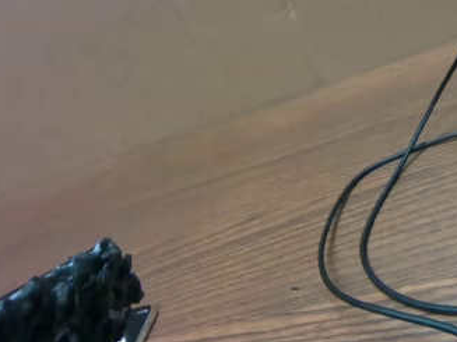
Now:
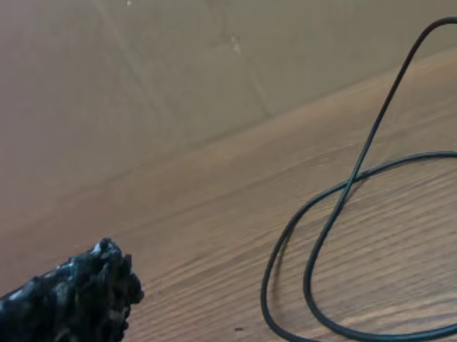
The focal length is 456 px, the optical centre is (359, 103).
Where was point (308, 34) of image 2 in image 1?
[365, 2]
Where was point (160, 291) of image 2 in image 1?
[216, 247]
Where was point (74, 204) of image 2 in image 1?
[134, 161]
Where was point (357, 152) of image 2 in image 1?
[414, 124]
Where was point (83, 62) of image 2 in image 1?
[145, 23]
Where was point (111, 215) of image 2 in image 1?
[168, 173]
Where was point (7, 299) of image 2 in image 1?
on the gripper
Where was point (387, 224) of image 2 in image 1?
[446, 196]
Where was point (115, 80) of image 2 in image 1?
[174, 42]
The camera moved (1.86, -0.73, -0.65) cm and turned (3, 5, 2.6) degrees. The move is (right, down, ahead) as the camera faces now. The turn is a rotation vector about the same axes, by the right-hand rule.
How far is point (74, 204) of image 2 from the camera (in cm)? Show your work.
Same point in image 1: (134, 161)
Lens distortion: small
With the camera's turn undone = (134, 161) rotated by (-3, -5, -2.6) degrees = (83, 201)
Disparity in x = 83 − 74 = 9 px, too small to triangulate
Depth ≈ 66.4 cm
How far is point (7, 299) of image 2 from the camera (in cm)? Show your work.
Same point in image 1: it moves with the camera, so can't triangulate
Depth ≈ 6.8 cm
